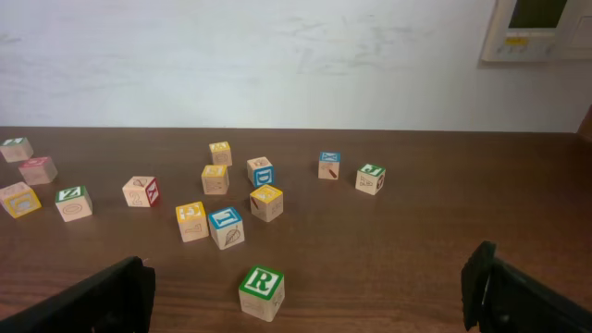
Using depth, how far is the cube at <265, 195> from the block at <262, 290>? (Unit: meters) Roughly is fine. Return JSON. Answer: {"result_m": 0.14}
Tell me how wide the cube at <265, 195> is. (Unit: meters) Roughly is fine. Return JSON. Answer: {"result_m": 0.04}
